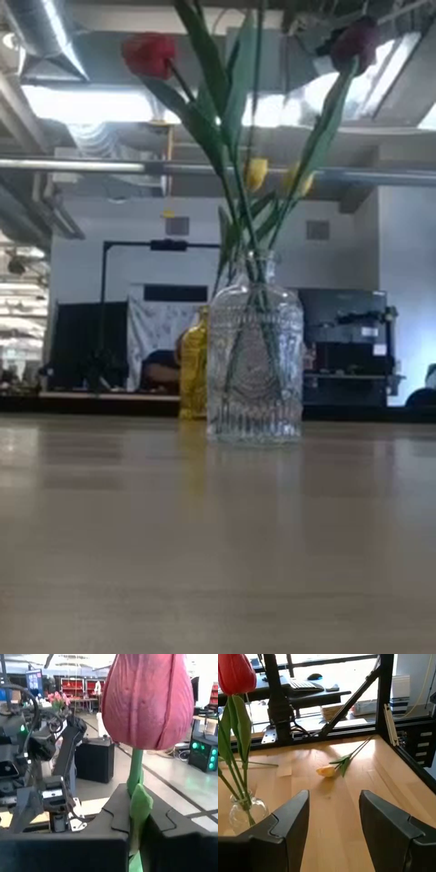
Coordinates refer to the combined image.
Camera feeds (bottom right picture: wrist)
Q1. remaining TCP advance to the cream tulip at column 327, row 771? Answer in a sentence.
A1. Projected onto the approach axis, the distance from the fingertips to the cream tulip at column 327, row 771 comes to 39.9 cm.

